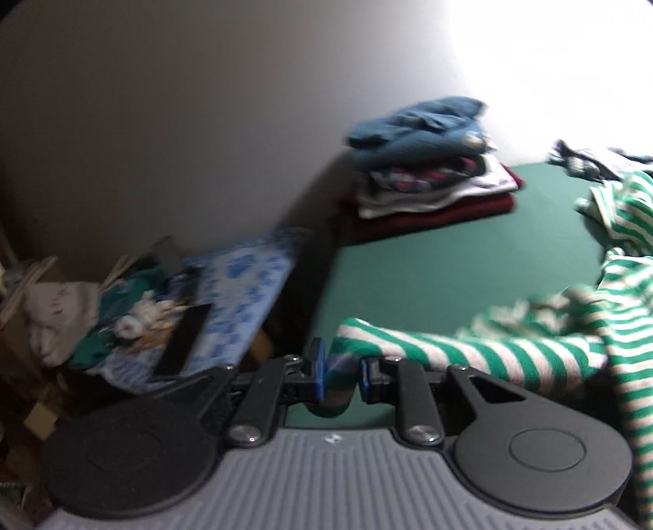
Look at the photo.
Query: Identify whichever of pixel 282,136 and pixel 410,201 lies farther from the camera. Reply in plain English.
Result: Of pixel 282,136 and pixel 410,201, the one farther from the camera is pixel 282,136.
Query: please estimate depth for pixel 559,173
Reply in plain English.
Result: The image puts pixel 559,173 at a depth of 45.3cm.
Query: Which lies at the greater depth: pixel 172,347 or pixel 497,258? Reply in plain English.
Result: Of pixel 172,347 and pixel 497,258, the one with the larger depth is pixel 172,347.
